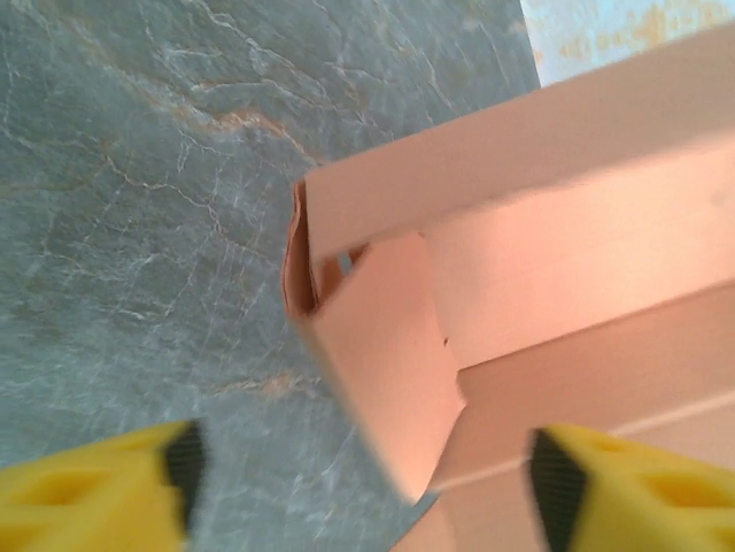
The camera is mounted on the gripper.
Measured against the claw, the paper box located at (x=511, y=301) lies right.
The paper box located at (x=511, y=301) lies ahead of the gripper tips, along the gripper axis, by 0.07 m.
